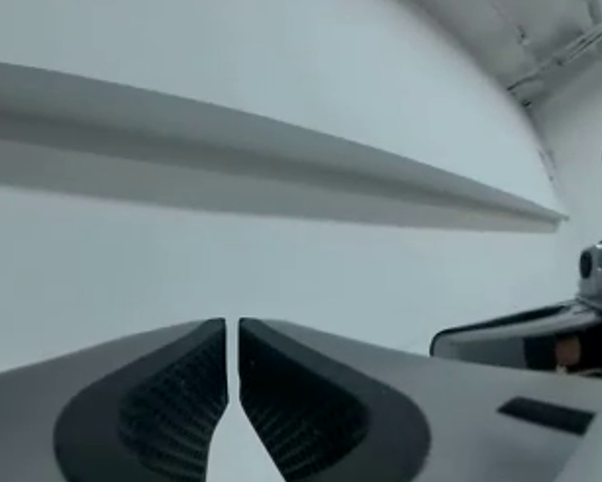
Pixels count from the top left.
What depth would a depth sensor at the camera report for the long ledge at <155, 136>? Write numbers in words. If it isn't there, say 'can't see it'.
Fifty-three centimetres.

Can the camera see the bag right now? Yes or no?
No.

Where along the depth axis is the point at <67, 196>, counting from the camera? Write numbers in words.
Forty-two centimetres.

